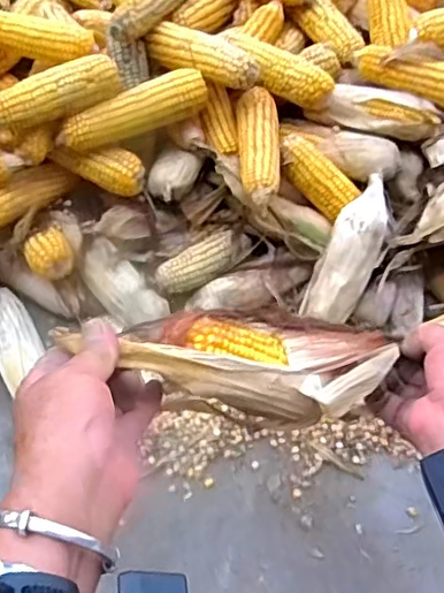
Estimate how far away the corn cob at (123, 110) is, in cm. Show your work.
Opposite edges: (56, 142), (204, 80)
Physical size ≈ 19.4 cm
Apparent size = sqrt((204 - 56)^2 + (142 - 80)^2) = 160 px
Focal length ≈ 650 px
Depth = focal length * physical size / apparent size = 650 * 19.4 / 160 = 78.8 cm
